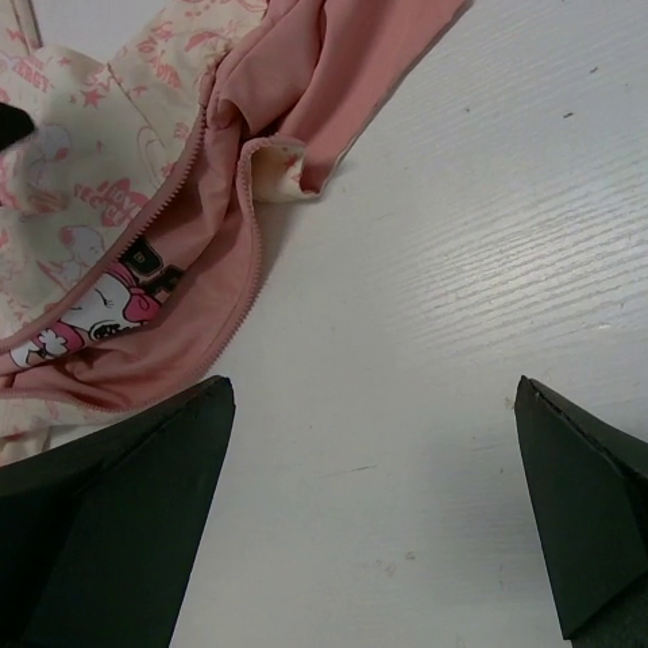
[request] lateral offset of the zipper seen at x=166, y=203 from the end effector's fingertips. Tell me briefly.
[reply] Around 13.2 centimeters to the left.
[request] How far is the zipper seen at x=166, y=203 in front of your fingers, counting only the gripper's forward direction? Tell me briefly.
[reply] 18.2 centimeters.
